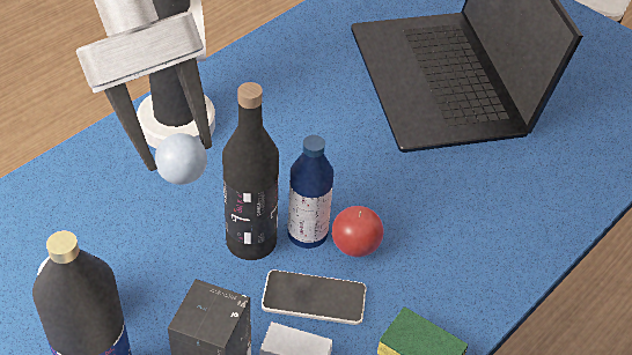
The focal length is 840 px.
### Quick one: the laptop seen at (472, 57) or the bottle seen at (310, 194), which is farther out from the camera?
The laptop.

### How much farther from the viewer is pixel (384, 71) than pixel (506, 265)?
10.3 inches.

### The sponge seen at (423, 348): less than 72 inches from camera? Write 1 for yes and 0 for no.
1

### Find the distance between pixel (173, 303) and the camera.
46.2 inches.

### Give me the direct distance from the laptop seen at (472, 57) to the bottle seen at (310, 194).
21.5 inches.

### Report the depth value at pixel (130, 307).
45.9 inches.

### In three-dimensional space, how far apart are pixel (384, 71) and the sponge seen at (423, 348)?
22.9 inches.

